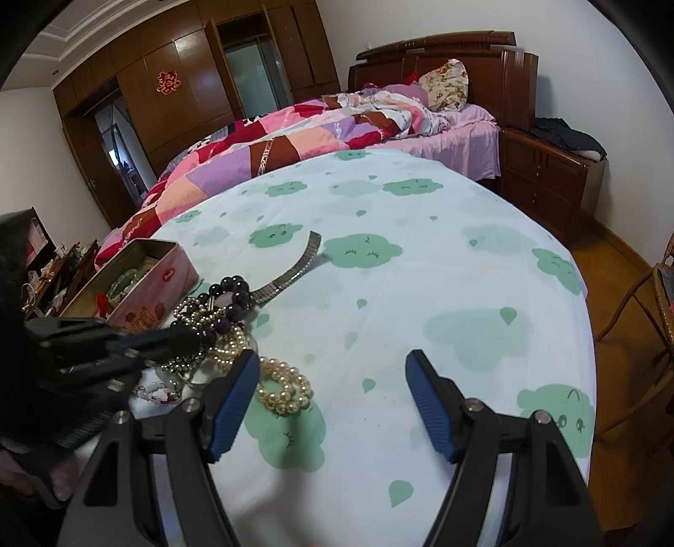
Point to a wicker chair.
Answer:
[657, 319]

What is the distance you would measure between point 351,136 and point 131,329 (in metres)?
1.009

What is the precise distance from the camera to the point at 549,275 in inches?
5.39

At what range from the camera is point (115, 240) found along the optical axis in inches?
29.49

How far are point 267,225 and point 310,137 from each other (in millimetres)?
783

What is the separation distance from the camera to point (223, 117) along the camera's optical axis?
2454mm

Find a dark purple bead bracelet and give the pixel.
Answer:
[230,286]

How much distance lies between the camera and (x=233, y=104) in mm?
2342

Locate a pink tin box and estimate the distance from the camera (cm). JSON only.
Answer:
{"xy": [169, 277], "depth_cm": 22.9}

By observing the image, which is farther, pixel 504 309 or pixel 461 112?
pixel 461 112

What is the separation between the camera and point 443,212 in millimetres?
225

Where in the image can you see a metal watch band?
(295,269)

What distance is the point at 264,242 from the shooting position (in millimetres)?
272

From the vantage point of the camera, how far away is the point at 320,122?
38.28 inches

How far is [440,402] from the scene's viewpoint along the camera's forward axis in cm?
7.6

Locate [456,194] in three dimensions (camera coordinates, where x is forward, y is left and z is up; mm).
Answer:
(241, -137, 100)

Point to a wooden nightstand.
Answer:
(548, 176)

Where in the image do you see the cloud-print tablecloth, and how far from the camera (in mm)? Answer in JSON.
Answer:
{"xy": [442, 294], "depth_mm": 162}

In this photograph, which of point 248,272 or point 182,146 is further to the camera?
point 182,146

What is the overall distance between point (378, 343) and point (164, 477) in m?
0.171

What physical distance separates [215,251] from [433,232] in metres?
0.245

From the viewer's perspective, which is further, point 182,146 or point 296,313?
point 182,146

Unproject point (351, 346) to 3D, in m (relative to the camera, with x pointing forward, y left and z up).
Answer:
(0.157, -0.014, -0.037)
